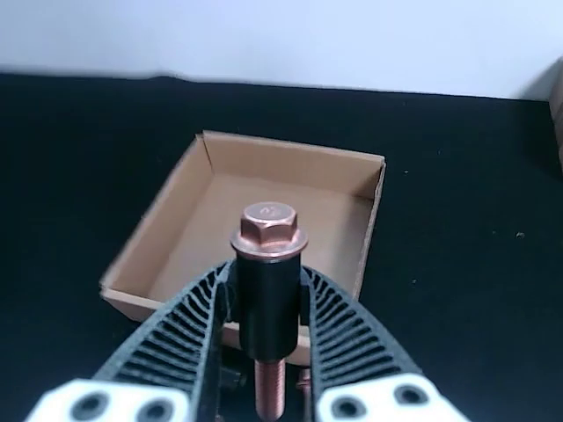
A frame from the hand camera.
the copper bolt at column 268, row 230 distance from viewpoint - 11.4cm
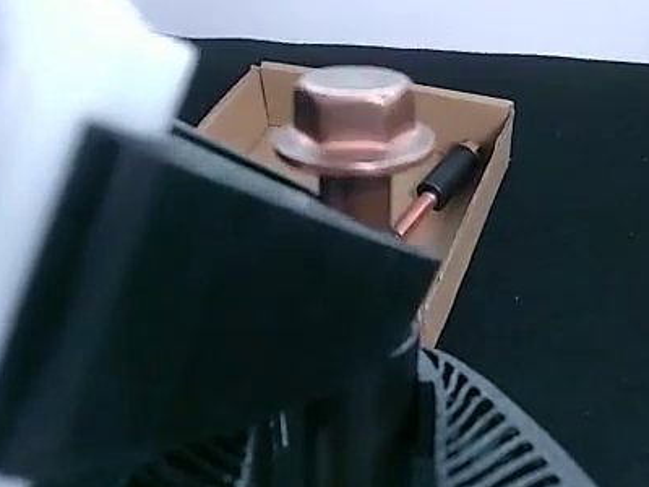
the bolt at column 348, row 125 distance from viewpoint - 9.8cm
